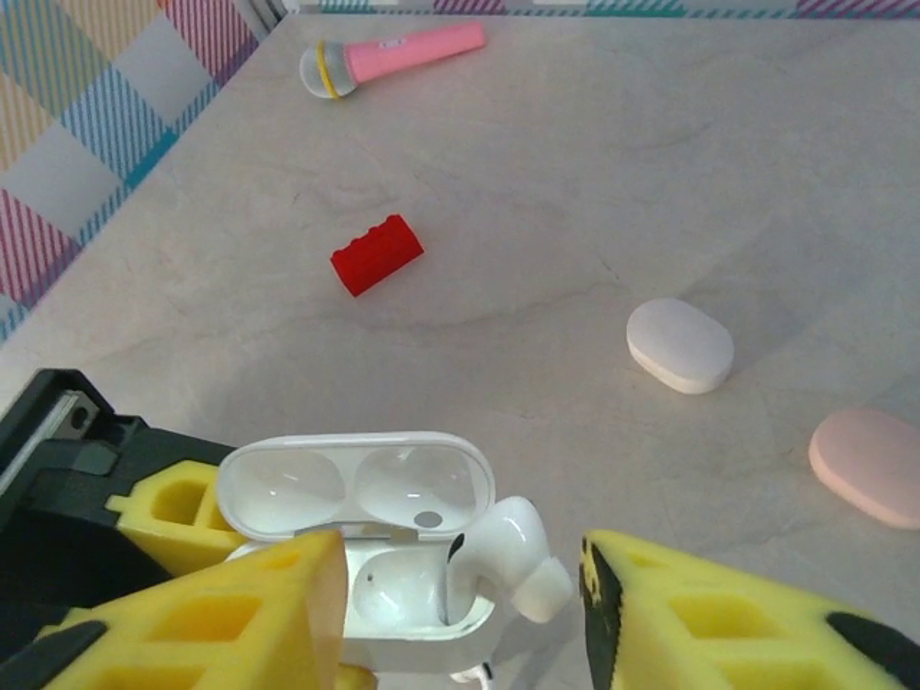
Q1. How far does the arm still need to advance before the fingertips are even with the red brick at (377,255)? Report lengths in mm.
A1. Still 334 millimeters.

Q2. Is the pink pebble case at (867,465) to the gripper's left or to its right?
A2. The pink pebble case at (867,465)? right.

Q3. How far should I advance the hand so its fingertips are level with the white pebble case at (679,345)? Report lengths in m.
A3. 0.205 meters from the fingertips.

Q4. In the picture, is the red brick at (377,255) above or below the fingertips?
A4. In the picture, the red brick at (377,255) is above the fingertips.

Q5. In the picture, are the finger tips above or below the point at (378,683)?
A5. The finger tips appear above the point at (378,683) in the picture.

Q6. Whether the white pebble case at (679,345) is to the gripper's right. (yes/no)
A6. yes

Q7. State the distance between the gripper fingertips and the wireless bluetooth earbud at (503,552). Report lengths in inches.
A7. The gap is 0.5 inches.

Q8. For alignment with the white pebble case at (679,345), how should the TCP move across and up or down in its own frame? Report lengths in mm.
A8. The gripper should go 119 millimeters right and 61 millimeters down.

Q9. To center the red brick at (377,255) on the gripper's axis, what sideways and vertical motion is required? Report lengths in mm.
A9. To line the gripper up with the red brick at (377,255) in its own frame, it should move 59 millimeters left and 50 millimeters down.

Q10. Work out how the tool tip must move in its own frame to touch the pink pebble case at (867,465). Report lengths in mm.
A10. In the end effector's own frame, reaching the pink pebble case at (867,465) takes a move of 182 millimeters right, 85 millimeters down and 133 millimeters forward.

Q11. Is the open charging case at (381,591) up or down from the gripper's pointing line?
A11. The gripper should go down.

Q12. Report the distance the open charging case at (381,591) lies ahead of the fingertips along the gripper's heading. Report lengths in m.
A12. 0.011 meters more.

